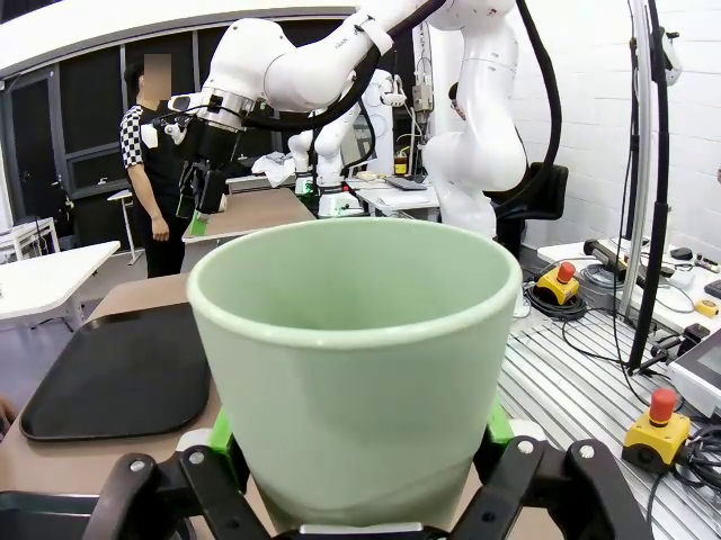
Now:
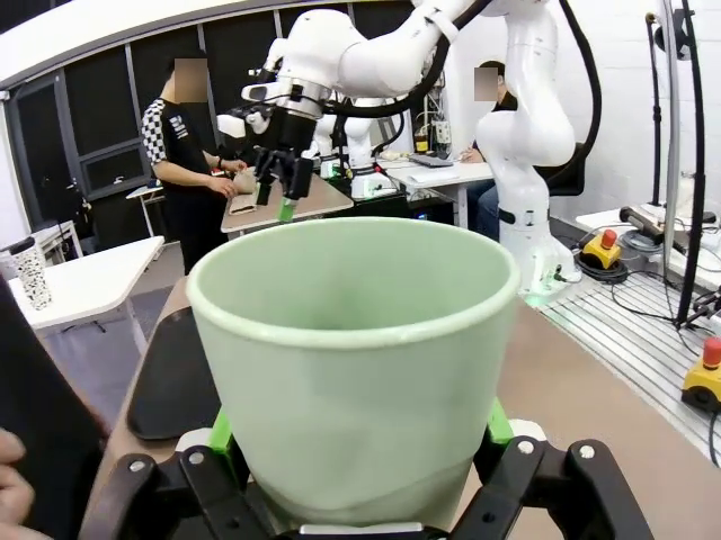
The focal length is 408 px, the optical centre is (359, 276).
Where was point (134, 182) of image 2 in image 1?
[117, 185]
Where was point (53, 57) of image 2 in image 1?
[49, 52]
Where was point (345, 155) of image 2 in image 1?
[316, 173]
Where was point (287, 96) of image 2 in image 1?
[206, 106]
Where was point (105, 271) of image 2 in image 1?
[57, 272]
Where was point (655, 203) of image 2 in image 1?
[628, 236]
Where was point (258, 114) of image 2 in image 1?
[176, 124]
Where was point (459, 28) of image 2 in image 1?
[393, 38]
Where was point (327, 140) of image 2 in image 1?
[304, 156]
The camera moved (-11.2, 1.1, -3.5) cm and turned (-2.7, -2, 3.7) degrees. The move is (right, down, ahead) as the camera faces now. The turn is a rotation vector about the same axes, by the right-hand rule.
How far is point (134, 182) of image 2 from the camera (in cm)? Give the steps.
In image 1: (117, 185)
Lens distortion: too large to triangulate
Depth ≈ 399.8 cm
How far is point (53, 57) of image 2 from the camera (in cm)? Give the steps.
In image 1: (49, 52)
Lens distortion: too large to triangulate
Depth ≈ 312.9 cm
